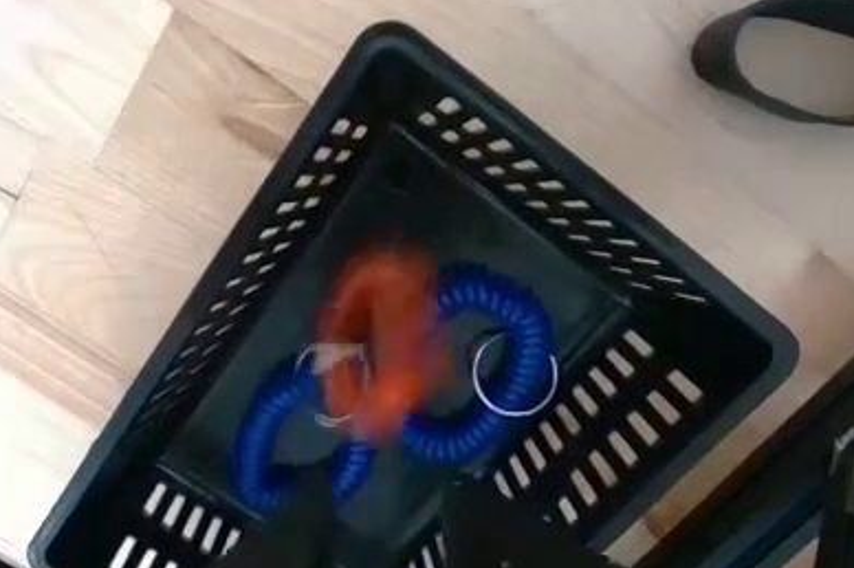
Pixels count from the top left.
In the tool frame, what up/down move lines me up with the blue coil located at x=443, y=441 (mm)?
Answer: 34 down
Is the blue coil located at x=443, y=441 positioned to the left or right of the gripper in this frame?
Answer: right
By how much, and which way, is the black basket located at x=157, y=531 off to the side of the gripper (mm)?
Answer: 61 to the left
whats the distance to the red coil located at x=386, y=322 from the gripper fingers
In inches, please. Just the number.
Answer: 3.8
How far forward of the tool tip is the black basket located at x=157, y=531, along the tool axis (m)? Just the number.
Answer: 0.084
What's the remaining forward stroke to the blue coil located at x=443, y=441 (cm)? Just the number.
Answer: 9.5
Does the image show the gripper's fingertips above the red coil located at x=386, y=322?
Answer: no
